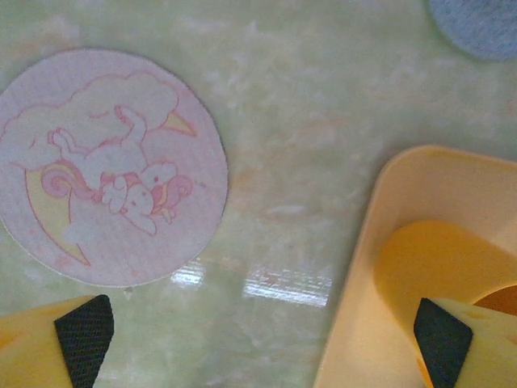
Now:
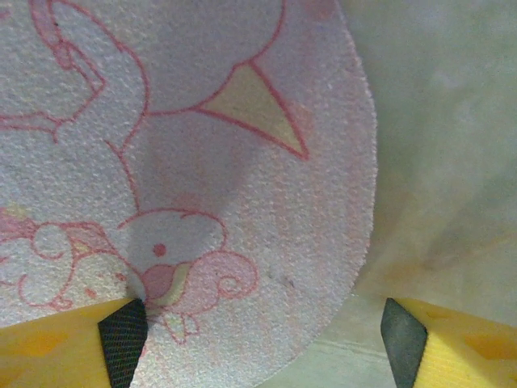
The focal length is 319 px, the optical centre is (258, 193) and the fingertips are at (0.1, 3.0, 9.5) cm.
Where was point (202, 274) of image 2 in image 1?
[172, 186]
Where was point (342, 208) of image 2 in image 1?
[212, 152]
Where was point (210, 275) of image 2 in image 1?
[175, 186]
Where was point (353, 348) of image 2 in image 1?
[242, 216]
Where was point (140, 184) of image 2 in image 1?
[147, 155]
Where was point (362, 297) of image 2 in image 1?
[236, 190]
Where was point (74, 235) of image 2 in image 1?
[127, 178]
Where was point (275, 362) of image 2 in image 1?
[210, 227]
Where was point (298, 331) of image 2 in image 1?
[214, 209]
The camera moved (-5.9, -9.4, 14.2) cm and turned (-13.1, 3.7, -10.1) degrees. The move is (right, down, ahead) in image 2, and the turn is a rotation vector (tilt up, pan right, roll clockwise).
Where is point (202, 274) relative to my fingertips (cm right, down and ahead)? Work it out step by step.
In image 1: (172, 186)
Lens distortion: small
Corrected for the turn = (172, 186) rotated by (13.1, -3.7, 10.1) degrees = (155, 93)
Parallax in y = 93 - 274 = -181 px
Pixels from centre = 93 - 193 = -100 px
Depth = (focal length * move down - pixels from centre * move ahead) / parallax = (319 * (-9.4) - (-100) * 14.2) / (-181) = (-2998.6 - (-1420)) / (-181) = -1578.6 / (-181) = 8.7 cm
Right of the camera = (x - centre x) * depth / focal length = (202 - 258) * 8.7 / 319 = -1.5 cm
Down from the camera = (y - centre y) * depth / focal length = (274 - 193) * 8.7 / 319 = 2.2 cm
Offset = (right, down, depth) - fingertips = (-1.5, 2.2, 8.7) - (0.1, 3.0, 9.5) = (-1.6, -0.8, -0.8) cm
Would closing now pinch that exact spot? maybe
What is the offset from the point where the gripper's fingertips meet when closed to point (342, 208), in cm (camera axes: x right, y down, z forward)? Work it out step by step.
In image 1: (212, 152)
Lens distortion: small
Corrected for the turn = (212, 152) rotated by (13.1, -3.7, 10.1) degrees = (203, 64)
Parallax in y = 64 - 208 = -144 px
Pixels from centre = 64 - 193 = -129 px
Depth = (focal length * move down - pixels from centre * move ahead) / parallax = (319 * (-9.4) - (-129) * 14.2) / (-144) = (-2998.6 - (-1831.8)) / (-144) = -1166.8 / (-144) = 8.1 cm
Right of the camera = (x - centre x) * depth / focal length = (342 - 258) * 8.1 / 319 = 2.1 cm
Down from the camera = (y - centre y) * depth / focal length = (208 - 193) * 8.1 / 319 = 0.4 cm
Offset = (right, down, depth) - fingertips = (2.1, 0.4, 8.1) - (0.1, 3.0, 9.5) = (2.0, -2.6, -1.4) cm
Would closing now pinch that exact spot? no
